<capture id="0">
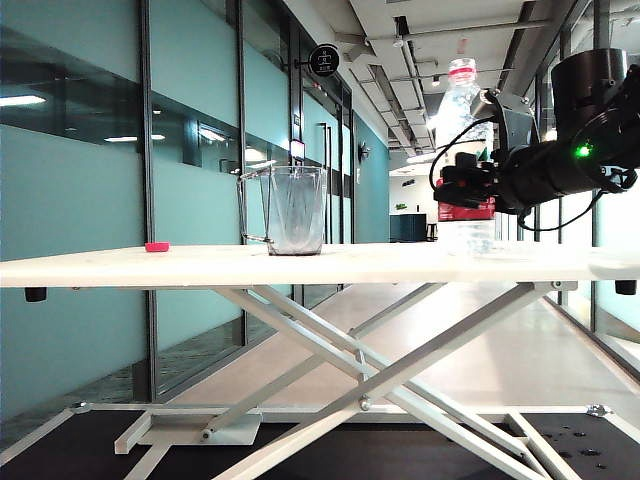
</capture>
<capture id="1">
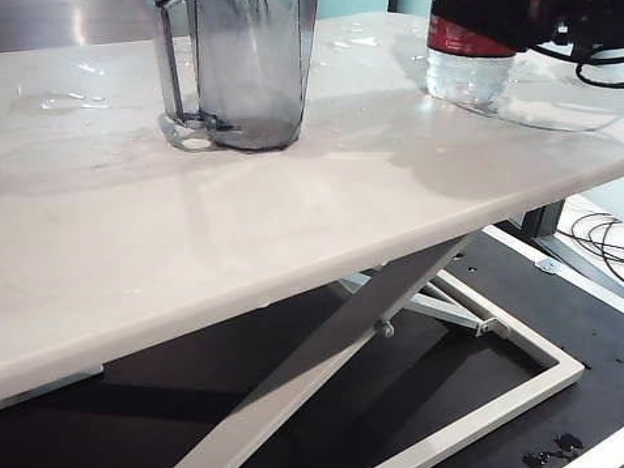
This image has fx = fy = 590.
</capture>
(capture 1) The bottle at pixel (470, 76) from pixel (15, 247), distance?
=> Approximately 14.3 inches
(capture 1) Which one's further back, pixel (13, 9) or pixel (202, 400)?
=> Pixel (13, 9)
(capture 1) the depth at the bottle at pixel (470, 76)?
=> Approximately 19.3 inches
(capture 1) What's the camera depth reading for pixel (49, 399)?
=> Approximately 24.2 inches
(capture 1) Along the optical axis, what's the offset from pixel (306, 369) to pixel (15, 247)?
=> Approximately -7.6 inches
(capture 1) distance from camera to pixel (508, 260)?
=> Approximately 35.2 inches
